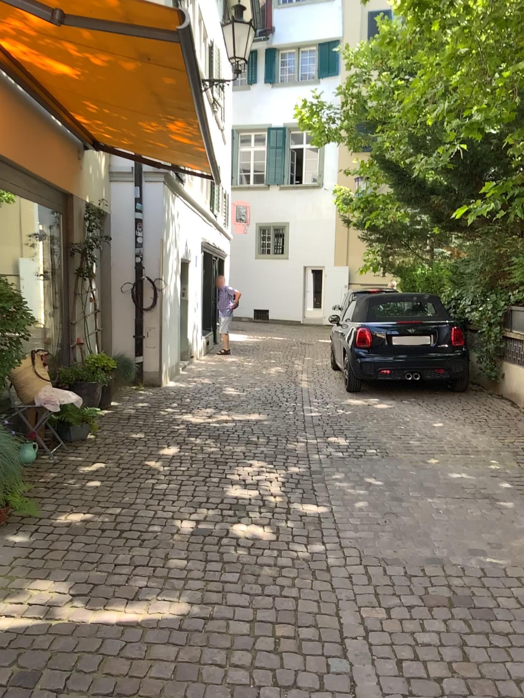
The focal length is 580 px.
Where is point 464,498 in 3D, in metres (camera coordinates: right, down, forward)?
(1.38, 1.04, 3.99)

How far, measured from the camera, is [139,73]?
12.2 ft

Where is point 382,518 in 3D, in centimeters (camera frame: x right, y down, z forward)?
(75, 108, 368)

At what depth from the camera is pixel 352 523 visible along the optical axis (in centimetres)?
360

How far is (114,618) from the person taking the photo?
248 centimetres

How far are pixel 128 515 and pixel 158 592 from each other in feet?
3.06

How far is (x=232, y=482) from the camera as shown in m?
4.25

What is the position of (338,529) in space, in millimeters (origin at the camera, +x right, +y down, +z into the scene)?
(455, 1100, 3520)

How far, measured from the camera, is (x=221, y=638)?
239 cm

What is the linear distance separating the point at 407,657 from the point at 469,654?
0.26 m

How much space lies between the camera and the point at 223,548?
10.5 feet

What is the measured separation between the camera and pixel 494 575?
294 centimetres

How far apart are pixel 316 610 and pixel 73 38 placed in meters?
3.32

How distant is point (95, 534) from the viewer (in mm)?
3297

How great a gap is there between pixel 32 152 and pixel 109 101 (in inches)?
34.2

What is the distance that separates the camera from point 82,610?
2527 millimetres

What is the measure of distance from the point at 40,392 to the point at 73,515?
1.20 m
